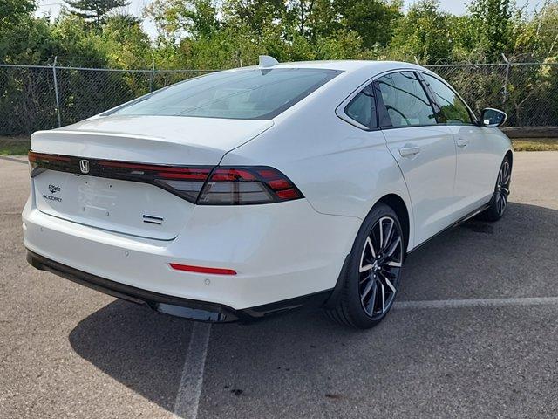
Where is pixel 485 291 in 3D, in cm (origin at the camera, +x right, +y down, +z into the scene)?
(150, 60, 375)

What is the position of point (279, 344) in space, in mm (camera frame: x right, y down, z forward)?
(3, 794, 3037)

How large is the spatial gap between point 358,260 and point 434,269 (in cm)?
159

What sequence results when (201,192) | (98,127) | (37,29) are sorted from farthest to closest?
(37,29)
(98,127)
(201,192)

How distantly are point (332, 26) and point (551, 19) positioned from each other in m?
16.0

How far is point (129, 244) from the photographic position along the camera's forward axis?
8.10 feet

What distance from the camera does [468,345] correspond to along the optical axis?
2979 mm

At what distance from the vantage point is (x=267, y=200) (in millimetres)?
2330

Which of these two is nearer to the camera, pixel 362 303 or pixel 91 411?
pixel 91 411

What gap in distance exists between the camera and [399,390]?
2545mm

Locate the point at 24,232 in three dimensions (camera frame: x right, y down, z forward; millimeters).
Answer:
(-1501, 136, 3041)

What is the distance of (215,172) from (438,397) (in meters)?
1.52

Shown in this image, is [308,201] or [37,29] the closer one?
[308,201]

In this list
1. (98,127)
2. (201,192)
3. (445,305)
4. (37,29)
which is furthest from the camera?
(37,29)

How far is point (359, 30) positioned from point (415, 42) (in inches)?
853

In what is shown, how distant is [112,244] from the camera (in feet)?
8.23

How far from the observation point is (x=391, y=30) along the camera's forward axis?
1423 inches

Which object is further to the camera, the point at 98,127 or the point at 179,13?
the point at 179,13

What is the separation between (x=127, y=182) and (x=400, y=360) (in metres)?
1.73

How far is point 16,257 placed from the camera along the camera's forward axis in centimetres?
441

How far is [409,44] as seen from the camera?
47.9 ft

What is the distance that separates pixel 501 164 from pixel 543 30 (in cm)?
1280

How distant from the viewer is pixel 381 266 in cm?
327
